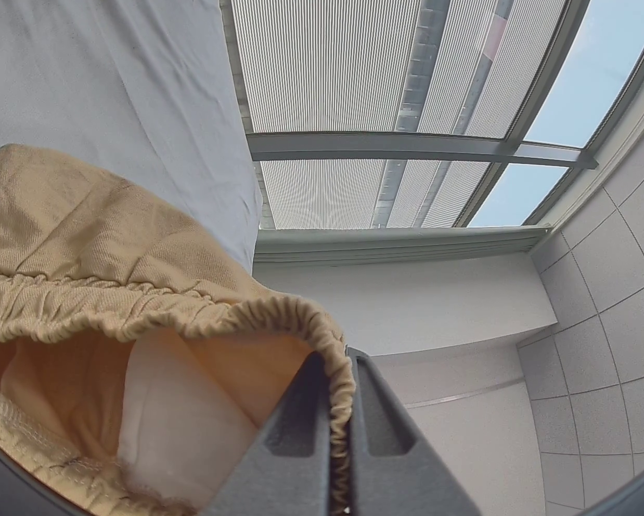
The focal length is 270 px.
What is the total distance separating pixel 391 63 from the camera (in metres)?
1.046

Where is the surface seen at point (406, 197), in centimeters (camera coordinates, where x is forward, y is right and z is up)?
(181.2, 59.3, 41.6)

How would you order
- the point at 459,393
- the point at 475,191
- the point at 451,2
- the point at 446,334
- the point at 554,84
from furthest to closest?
the point at 459,393
the point at 446,334
the point at 475,191
the point at 554,84
the point at 451,2

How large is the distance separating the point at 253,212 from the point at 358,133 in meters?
0.748

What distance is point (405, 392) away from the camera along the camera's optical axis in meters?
2.511

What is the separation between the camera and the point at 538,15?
0.734 metres

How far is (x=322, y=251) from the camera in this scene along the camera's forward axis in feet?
6.894

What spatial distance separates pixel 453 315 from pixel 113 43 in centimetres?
253.8

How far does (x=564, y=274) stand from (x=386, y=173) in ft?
6.677

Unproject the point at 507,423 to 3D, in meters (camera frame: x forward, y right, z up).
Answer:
(2.363, 1.949, -1.871)

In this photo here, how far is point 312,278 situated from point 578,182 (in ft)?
8.156

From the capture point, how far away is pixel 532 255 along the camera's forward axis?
2.410 meters

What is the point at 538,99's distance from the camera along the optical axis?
1.091 meters

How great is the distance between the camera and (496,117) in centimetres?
131.7

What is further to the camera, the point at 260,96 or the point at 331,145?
the point at 331,145

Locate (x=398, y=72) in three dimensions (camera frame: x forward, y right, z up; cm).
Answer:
(109.0, 37.7, 89.8)

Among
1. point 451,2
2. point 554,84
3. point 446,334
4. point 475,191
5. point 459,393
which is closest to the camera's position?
point 451,2

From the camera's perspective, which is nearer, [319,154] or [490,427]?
[319,154]

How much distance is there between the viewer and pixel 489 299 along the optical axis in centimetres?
223.3

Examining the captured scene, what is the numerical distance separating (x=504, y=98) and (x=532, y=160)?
52.7 centimetres

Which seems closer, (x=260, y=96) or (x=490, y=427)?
(x=260, y=96)

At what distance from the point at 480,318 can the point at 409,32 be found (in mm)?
2233

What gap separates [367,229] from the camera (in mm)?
2015
